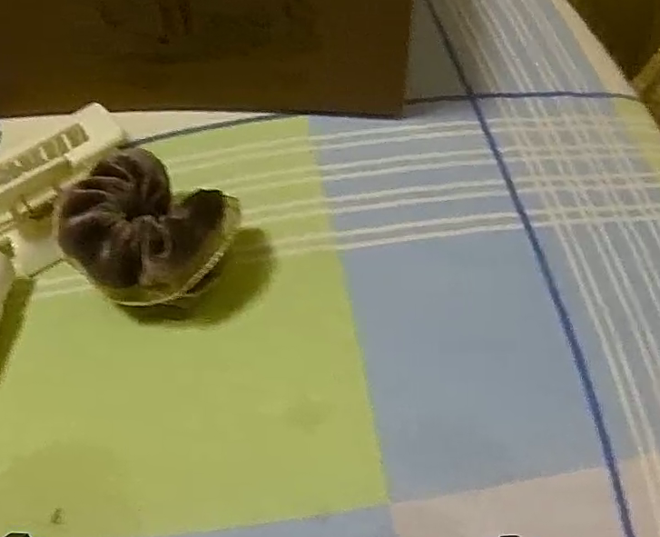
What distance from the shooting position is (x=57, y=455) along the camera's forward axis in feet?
0.673

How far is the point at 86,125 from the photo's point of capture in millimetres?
264

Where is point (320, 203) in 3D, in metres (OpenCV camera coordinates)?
(-0.004, -0.025, 0.267)

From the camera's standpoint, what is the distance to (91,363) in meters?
0.226

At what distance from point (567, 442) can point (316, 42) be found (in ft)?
0.578

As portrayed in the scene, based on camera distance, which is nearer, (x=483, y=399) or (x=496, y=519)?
(x=496, y=519)

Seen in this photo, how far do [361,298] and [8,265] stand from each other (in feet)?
0.431

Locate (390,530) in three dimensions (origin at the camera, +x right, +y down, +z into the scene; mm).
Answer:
(19, 77, 191)

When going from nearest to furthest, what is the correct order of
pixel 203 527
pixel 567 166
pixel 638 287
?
pixel 203 527 < pixel 638 287 < pixel 567 166

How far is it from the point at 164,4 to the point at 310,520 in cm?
19.7

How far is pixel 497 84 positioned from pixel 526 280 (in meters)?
0.113

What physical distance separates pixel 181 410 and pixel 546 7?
294mm

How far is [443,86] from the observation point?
0.309 m

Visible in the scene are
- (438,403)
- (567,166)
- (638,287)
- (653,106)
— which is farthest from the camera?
(653,106)

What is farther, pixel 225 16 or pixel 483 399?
pixel 225 16

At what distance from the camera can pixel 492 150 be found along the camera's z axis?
11.25 inches

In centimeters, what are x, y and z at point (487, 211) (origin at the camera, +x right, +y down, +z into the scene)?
(6.2, -2.4, 26.5)

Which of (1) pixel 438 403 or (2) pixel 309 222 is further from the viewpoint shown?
(2) pixel 309 222

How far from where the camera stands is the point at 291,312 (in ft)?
0.779

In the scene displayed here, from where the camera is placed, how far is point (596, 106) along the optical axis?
0.305 m

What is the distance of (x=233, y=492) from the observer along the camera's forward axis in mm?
198

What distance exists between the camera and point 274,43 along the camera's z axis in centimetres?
26.3

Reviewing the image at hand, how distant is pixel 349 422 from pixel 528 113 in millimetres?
173
